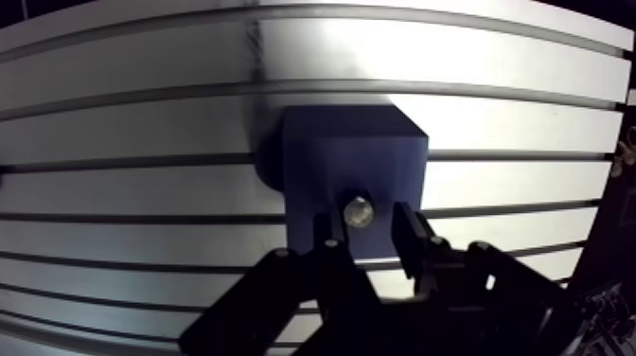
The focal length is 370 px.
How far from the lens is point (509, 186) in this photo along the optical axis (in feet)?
0.875

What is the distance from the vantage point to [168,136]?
244 millimetres

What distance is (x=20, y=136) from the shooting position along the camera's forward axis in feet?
0.782

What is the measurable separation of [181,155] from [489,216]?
254 millimetres

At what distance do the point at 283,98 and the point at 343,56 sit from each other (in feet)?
0.158

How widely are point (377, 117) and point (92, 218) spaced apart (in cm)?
24.8

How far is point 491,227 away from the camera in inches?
11.20

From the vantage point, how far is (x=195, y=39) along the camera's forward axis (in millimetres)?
216

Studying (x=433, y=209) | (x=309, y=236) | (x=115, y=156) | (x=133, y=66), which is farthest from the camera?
(x=433, y=209)

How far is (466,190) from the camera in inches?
10.52

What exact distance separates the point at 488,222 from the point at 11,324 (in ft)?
1.887

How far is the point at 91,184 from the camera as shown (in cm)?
25.9

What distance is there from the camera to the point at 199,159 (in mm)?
259

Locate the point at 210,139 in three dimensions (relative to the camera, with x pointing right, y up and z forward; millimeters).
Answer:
(-65, 29, 246)

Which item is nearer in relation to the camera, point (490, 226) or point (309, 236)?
point (309, 236)

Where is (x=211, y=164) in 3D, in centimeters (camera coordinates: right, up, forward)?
(-6.7, 1.3, 25.6)

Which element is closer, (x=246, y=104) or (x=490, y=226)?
(x=246, y=104)

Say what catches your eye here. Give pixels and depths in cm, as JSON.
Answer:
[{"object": "dark blue block", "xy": [356, 161], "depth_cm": 17.9}]
